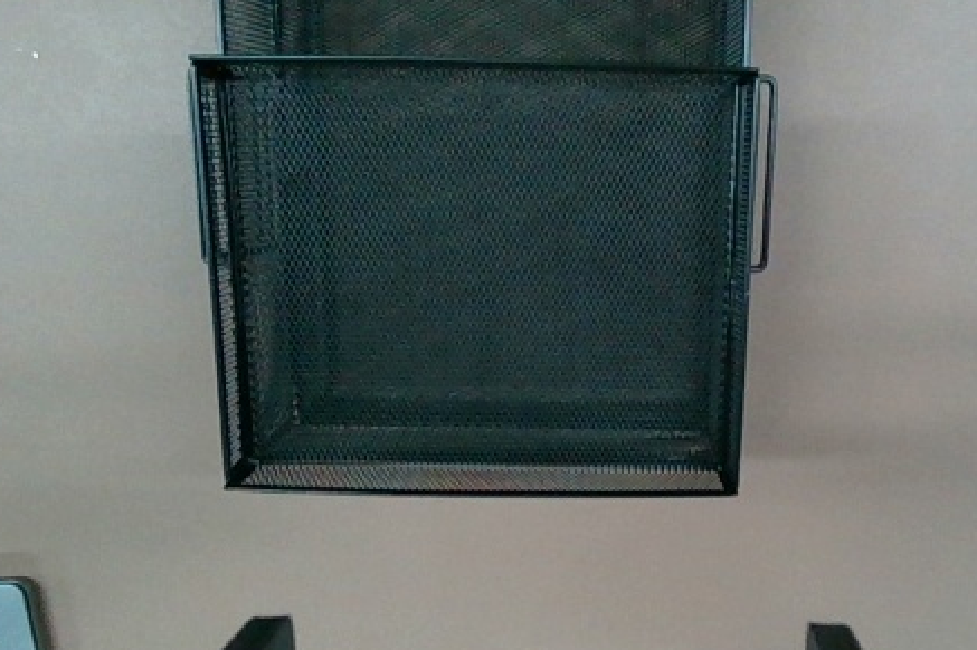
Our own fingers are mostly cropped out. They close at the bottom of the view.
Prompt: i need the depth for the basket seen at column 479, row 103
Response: ~16.2 inches.

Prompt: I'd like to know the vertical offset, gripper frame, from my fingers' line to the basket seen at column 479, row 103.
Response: 5.4 inches up.

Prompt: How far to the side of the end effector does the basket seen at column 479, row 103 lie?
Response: 2.0 inches left.

